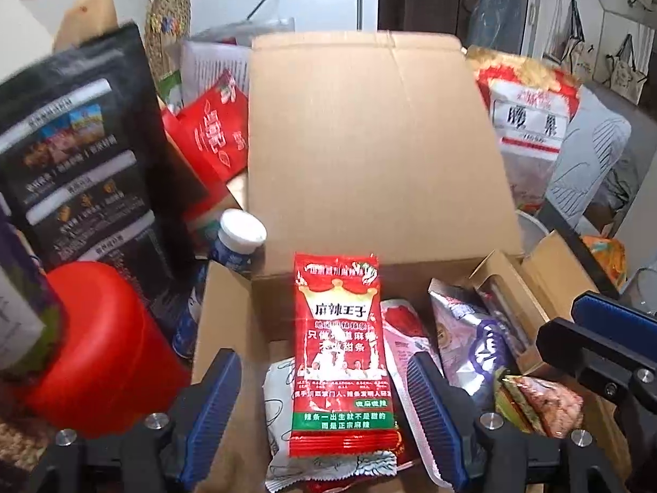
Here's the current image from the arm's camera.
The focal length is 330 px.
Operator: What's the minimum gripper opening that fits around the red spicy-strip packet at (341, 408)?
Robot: 52 millimetres
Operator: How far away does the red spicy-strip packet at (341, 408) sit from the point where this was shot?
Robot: 165 millimetres
